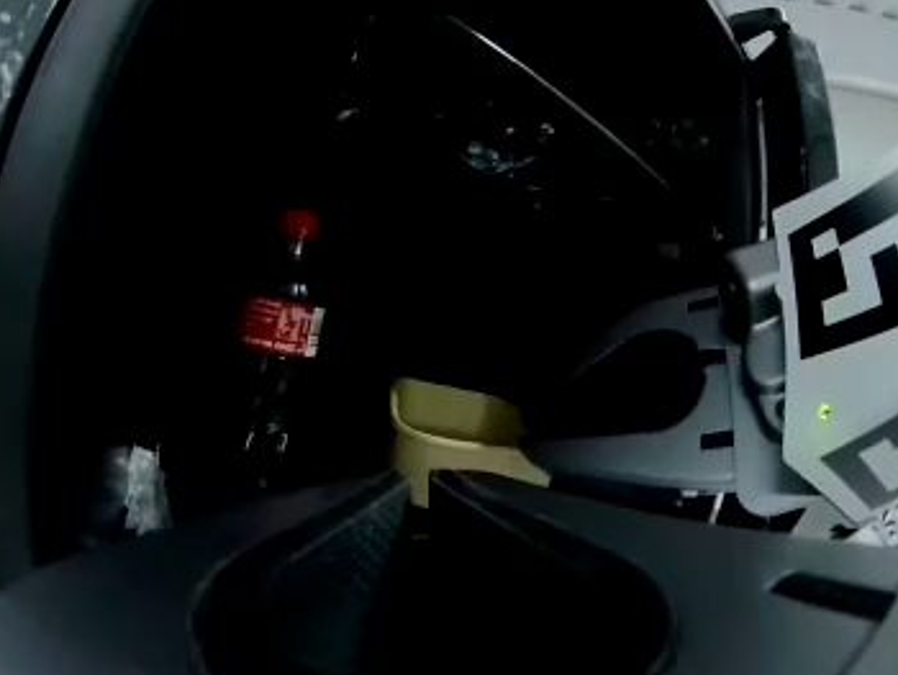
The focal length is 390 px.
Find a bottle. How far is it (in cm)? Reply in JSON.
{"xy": [280, 329], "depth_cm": 21.0}
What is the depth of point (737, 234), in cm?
20.2
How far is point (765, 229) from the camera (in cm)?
19.5
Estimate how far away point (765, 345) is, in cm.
10.7
